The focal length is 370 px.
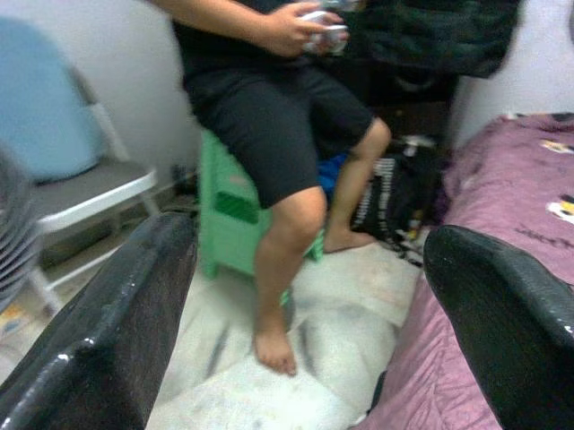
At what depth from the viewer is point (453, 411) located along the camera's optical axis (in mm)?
453

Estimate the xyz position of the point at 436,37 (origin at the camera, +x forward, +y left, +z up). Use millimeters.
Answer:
(1060, -428, 522)

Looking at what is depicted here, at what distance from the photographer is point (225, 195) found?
1121mm

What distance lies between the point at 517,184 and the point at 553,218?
0.532 ft

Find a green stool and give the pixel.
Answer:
(226,212)

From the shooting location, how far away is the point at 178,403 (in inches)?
35.01

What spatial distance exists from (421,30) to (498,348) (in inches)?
47.31

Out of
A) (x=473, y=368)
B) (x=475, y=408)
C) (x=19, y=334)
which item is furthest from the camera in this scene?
(x=19, y=334)

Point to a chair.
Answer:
[72, 184]

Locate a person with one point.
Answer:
(268, 134)

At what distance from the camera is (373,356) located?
3.300ft

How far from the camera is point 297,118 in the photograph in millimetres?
865

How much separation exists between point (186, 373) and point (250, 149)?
1.991 ft

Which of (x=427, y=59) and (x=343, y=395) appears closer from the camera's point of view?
(x=343, y=395)

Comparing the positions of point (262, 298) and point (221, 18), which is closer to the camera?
point (221, 18)

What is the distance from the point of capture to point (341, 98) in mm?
1024

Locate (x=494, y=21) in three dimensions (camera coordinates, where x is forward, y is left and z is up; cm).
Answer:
(101.9, -57.5, 54.5)

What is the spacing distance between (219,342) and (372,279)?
55.2 cm

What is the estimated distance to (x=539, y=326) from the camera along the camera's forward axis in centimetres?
6.2

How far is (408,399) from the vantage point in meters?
0.516
